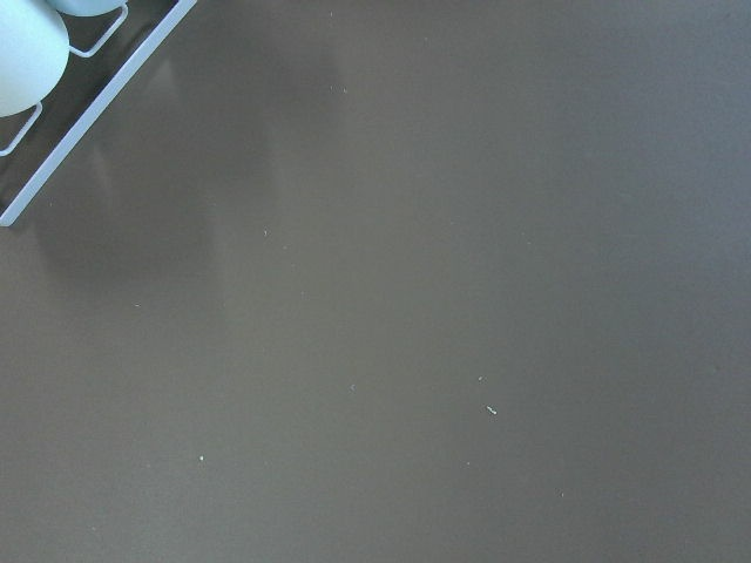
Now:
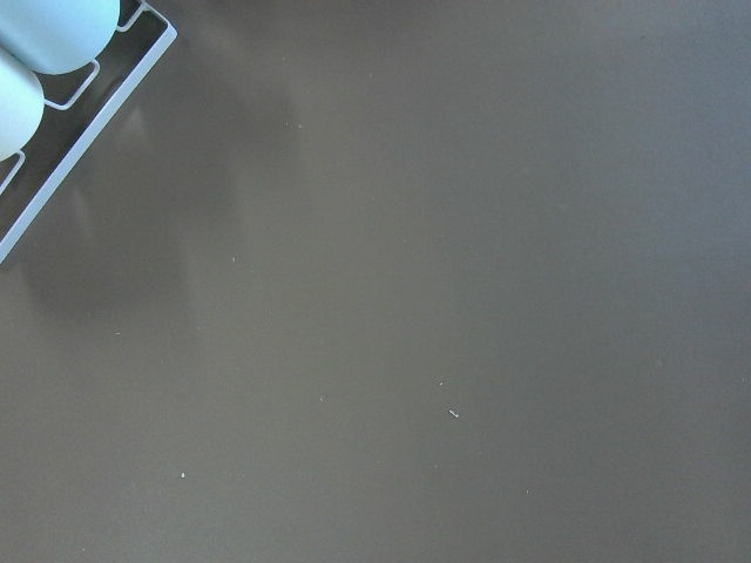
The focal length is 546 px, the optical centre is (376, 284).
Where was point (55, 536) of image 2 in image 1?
[65, 513]
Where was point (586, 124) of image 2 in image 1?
[657, 108]
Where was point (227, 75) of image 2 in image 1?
[267, 29]
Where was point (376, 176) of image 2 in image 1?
[424, 151]
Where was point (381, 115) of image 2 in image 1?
[435, 84]
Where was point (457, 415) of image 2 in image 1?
[494, 412]
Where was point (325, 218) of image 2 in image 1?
[367, 194]
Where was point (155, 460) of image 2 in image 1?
[173, 441]
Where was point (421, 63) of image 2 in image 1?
[483, 28]
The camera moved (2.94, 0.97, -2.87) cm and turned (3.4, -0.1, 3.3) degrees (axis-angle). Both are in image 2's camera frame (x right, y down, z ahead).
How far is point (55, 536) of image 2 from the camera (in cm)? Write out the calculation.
Match in image 1: (65, 513)
Lens distortion: small
With the camera's turn undone = (65, 513) rotated by (-3.4, 0.1, -3.3) degrees = (72, 570)
Disparity in y = 570 - 536 = 34 px
Pixels from centre = 570 - 284 = 286 px
Depth = (focal length * move down - pixels from centre * move ahead) / disparity = (546 * 0.97 - 286 * (-2.87)) / 34 = (529.62 - (-820.82)) / 34 = 1350.44 / 34 = 39.7 cm
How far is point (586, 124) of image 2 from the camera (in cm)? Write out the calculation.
Match in image 1: (657, 108)
Lens distortion: small
With the camera's turn undone = (657, 108) rotated by (-3.4, 0.1, -3.3) degrees = (644, 127)
Disparity in x = 644 - 586 = 58 px
Pixels from centre = 644 - 376 = 268 px
Depth = (focal length * move right - pixels from centre * move ahead) / disparity = (546 * 2.94 - 268 * (-2.87)) / 58 = (1605.24 - (-769.16)) / 58 = 2374.4 / 58 = 40.9 cm
